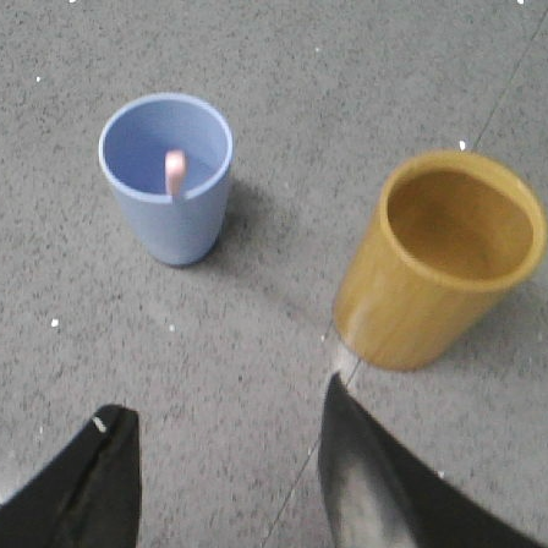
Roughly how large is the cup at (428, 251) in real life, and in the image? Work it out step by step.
Physical size: about 14.4 cm
Edges: (339, 332), (515, 175)
Apparent size = sqrt((515 - 339)^2 + (332 - 175)^2) = 236 px
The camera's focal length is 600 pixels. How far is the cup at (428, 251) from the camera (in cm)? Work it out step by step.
Distance from the camera = focal length * physical size / apparent size = 600 * 14.4 / 236 = 36.6 cm
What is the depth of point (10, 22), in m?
0.551
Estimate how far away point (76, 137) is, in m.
0.491
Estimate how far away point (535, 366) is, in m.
0.401
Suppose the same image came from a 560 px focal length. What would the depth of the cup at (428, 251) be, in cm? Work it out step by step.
Distance from the camera = focal length * physical size / apparent size = 560 * 14.4 / 236 = 34.2 cm
